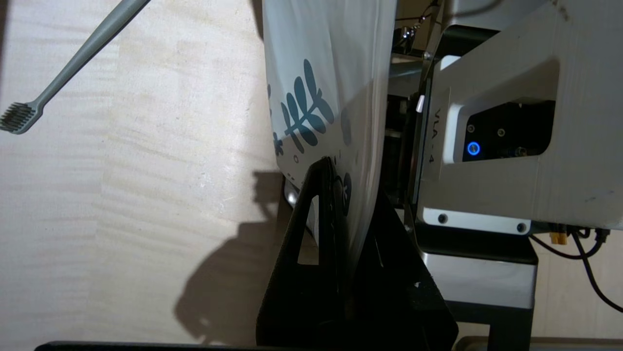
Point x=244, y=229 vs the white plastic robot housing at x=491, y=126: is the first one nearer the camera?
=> yes
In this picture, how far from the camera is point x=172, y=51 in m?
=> 0.24 metres or so.
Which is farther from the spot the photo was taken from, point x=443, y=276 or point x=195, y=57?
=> That's point x=443, y=276.
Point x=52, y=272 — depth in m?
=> Estimated at 0.23 metres.
